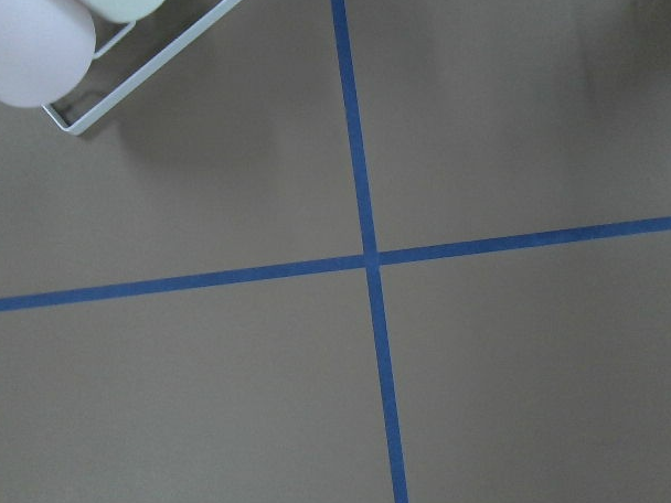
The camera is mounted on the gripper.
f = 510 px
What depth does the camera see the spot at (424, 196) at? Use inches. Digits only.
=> 14.7
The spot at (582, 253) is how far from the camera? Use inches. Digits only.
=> 14.5
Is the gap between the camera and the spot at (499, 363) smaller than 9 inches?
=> No
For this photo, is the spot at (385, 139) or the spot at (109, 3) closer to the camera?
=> spot at (109, 3)
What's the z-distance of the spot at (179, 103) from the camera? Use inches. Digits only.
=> 14.9
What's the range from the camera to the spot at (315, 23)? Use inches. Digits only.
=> 14.7
